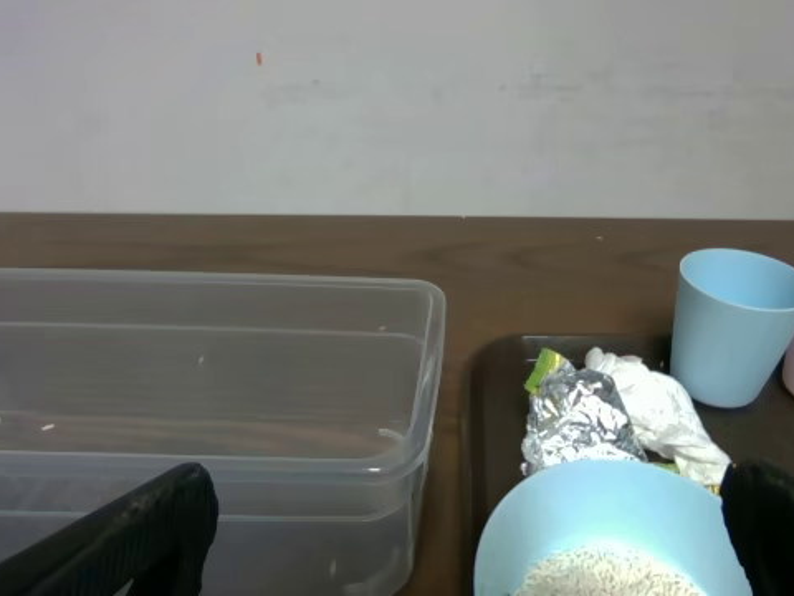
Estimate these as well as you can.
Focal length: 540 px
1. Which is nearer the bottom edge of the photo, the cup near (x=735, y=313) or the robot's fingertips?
the robot's fingertips
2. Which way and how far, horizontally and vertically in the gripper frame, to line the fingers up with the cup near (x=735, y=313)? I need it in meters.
right: 0.147 meters, then down: 0.067 meters
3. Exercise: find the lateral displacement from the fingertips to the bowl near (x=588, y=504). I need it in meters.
right: 0.054 meters
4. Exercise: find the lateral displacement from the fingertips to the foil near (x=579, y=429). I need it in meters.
right: 0.059 meters
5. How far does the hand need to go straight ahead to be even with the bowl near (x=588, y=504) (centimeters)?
11.0 centimeters
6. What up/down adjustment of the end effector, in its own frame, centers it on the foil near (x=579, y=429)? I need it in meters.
down: 0.121 meters
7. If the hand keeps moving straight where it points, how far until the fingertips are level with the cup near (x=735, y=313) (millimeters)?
194 millimeters
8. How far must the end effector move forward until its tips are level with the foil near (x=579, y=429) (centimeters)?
16.2 centimeters
